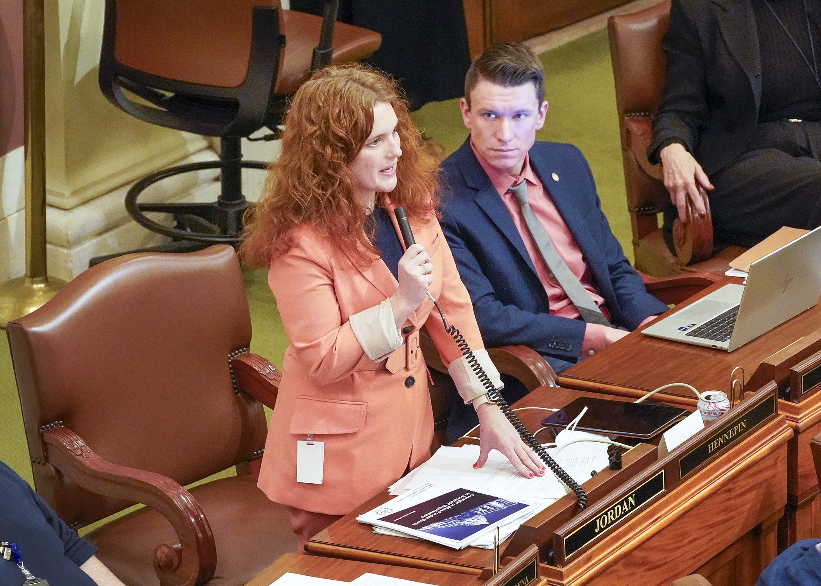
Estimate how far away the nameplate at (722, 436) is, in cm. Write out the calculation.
Endpoints: (680, 469), (775, 402)
Actual size: about 23.7 cm
Apparent size = sqrt((775 - 680)^2 + (469 - 402)^2) = 116 px
Focal length: about 6010 px
Depth = focal length * actual size / apparent size = 6010 * 23.7 / 116 = 1227.9 cm
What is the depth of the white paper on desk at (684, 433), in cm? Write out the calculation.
Endpoints: (658, 449), (701, 417)
Actual size: about 10.8 cm
Apparent size = sqrt((701 - 658)^2 + (449 - 417)^2) = 54 px
Depth = focal length * actual size / apparent size = 6010 * 10.8 / 54 = 1202.0 cm
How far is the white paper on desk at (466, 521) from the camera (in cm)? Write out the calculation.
Endpoints: (356, 518), (547, 504)
Actual size: about 38.7 cm
Apparent size = sqrt((547 - 356)^2 + (518 - 504)^2) = 192 px
Depth = focal length * actual size / apparent size = 6010 * 38.7 / 192 = 1211.4 cm
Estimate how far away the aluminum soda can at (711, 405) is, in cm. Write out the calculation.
Endpoints: (697, 405), (730, 405)
Actual size: about 6.8 cm
Apparent size = 730 - 697 = 33 px
Depth = focal length * actual size / apparent size = 6010 * 6.8 / 33 = 1238.4 cm
